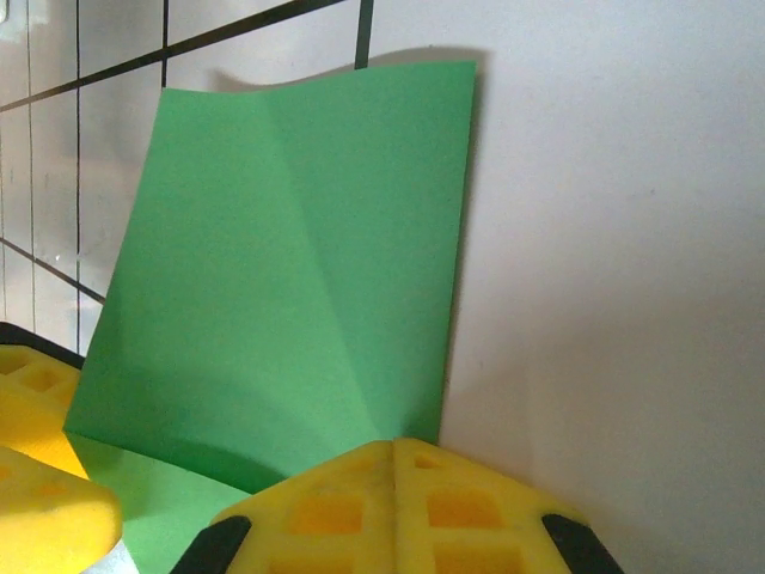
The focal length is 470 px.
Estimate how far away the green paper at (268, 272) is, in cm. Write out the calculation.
True size ~ 9.9 cm
Opposite edges: (246, 489), (288, 86)
Apparent size = sqrt((288 - 246)**2 + (489 - 86)**2) = 405 px
Distance from the camera = focal length * true size / apparent size = 470 * 9.9 / 405 = 11.5 cm
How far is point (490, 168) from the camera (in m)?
0.08
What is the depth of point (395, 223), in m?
0.09
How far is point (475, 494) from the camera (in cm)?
7.0
